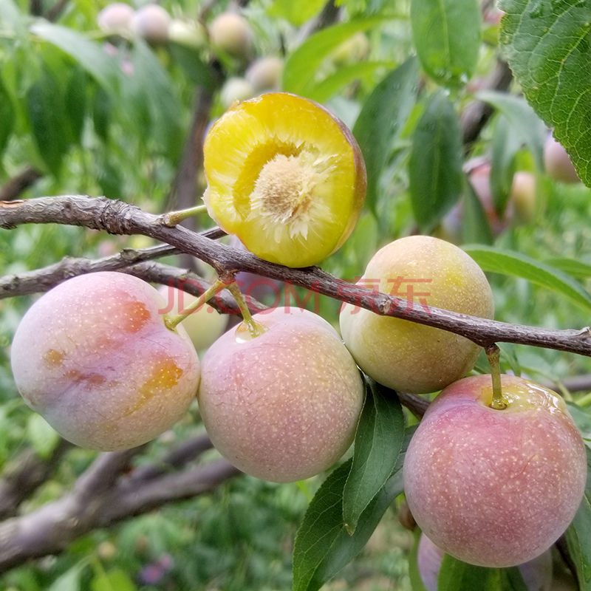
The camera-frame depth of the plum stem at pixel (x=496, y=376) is 208 mm.
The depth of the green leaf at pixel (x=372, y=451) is 219 mm.
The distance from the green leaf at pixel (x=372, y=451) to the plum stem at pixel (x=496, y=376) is 36 mm.
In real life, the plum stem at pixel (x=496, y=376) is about 16 mm long.
